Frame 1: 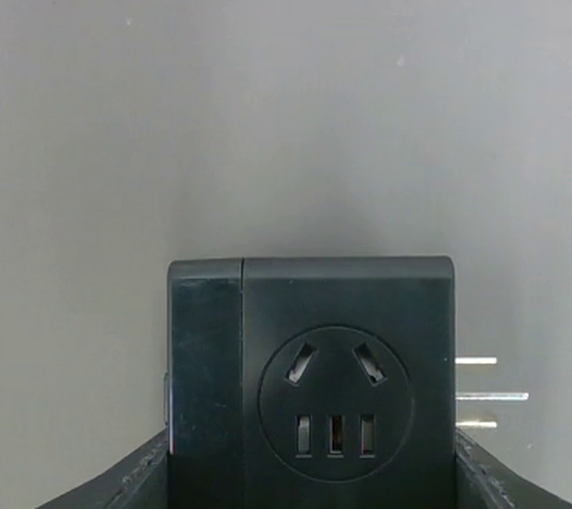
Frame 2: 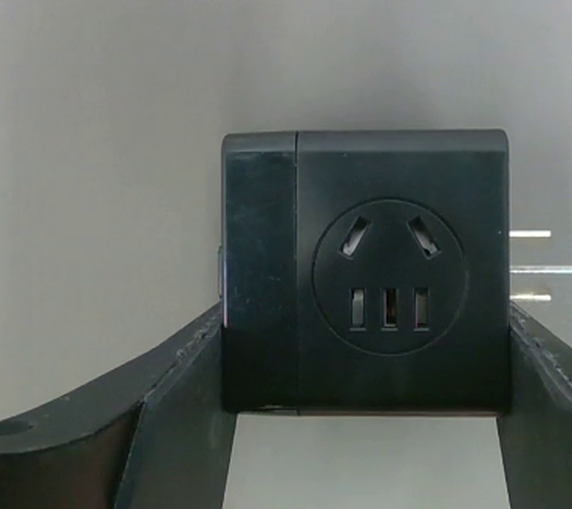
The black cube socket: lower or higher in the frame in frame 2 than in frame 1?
higher
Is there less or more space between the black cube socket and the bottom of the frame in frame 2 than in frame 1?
more
